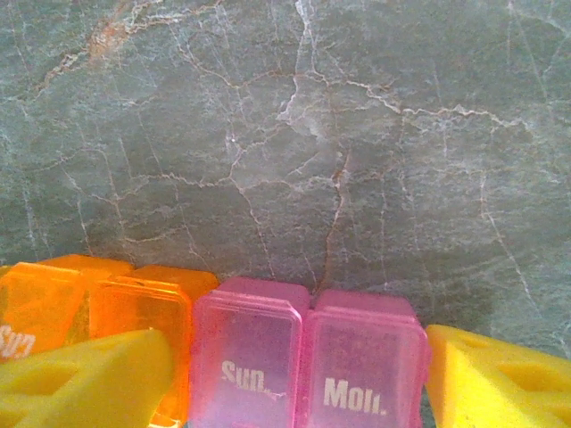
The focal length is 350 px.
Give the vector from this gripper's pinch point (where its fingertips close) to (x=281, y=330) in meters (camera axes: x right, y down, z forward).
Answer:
(-0.002, -0.007, -0.010)

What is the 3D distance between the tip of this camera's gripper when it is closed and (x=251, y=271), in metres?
0.03

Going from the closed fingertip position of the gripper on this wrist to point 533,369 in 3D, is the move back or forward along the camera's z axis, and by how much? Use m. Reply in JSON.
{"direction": "back", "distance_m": 0.023}

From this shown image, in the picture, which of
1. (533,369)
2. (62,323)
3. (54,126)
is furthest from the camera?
(54,126)

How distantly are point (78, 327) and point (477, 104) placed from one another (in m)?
0.12

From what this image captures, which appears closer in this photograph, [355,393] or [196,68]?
[355,393]

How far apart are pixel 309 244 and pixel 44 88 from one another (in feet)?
0.33

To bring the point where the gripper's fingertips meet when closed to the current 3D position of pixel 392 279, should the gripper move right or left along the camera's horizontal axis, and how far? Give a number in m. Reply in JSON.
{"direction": "right", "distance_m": 0.029}

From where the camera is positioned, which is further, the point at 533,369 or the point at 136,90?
the point at 136,90

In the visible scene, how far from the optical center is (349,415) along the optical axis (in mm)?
82

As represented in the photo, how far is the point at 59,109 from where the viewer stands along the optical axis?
0.12 metres

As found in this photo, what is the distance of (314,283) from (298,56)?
0.216 feet

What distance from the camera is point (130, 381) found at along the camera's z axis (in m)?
0.08

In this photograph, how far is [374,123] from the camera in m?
0.10

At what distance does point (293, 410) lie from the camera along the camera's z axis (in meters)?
0.08

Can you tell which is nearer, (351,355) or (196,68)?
(351,355)

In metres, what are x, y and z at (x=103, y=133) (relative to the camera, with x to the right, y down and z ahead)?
(-0.060, -0.025, 0.113)

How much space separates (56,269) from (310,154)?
0.260ft

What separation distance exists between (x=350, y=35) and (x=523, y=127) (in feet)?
0.17

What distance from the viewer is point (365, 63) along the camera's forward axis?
96 millimetres

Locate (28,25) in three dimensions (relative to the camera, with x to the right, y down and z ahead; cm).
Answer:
(-8.5, -6.1, 11.4)

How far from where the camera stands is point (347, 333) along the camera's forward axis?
0.08 metres

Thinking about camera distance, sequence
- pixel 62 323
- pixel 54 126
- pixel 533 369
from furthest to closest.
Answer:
pixel 54 126
pixel 62 323
pixel 533 369

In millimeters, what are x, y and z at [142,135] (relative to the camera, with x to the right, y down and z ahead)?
(-47, -24, 110)

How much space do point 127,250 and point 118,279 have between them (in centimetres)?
2.4

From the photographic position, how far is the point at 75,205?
11.7cm

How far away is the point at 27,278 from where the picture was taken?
95mm
